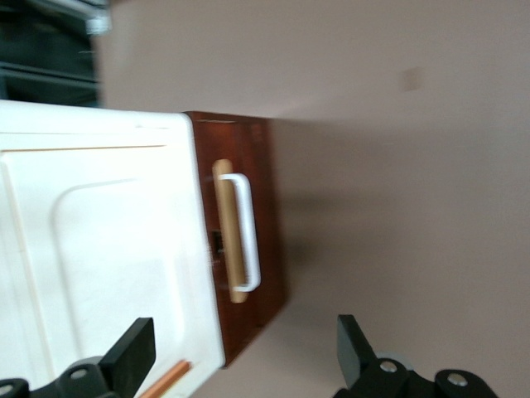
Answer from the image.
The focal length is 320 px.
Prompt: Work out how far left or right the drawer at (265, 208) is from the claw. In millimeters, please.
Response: 11mm right.

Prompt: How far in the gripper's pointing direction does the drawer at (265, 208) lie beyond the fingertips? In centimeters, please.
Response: 38.6cm.

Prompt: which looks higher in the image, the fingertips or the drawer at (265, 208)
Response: The drawer at (265, 208).

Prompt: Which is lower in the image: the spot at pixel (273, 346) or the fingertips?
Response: The spot at pixel (273, 346).

